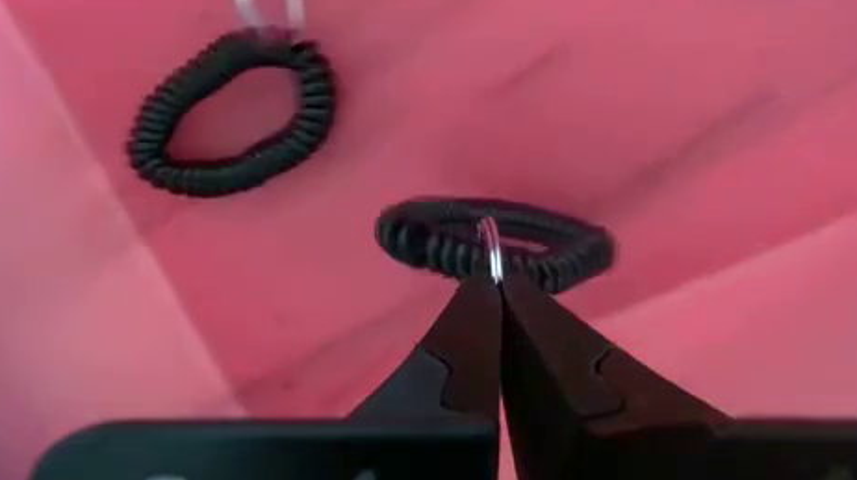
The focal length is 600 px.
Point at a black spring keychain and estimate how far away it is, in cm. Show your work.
Position in the image: (256, 47)
Opposite edges: (185, 193), (305, 14)
Size in the image = √((305 − 185)² + (193 − 14)²) = 216 px
Physical size ≈ 5.6 cm
Distance = focal length × physical size / size in the image = 600 × 5.6 / 216 = 15.6 cm
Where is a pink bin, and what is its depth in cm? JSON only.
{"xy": [692, 52], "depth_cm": 14.9}
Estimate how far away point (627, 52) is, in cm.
15.0
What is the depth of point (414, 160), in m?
0.159
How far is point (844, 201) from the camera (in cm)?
15.5
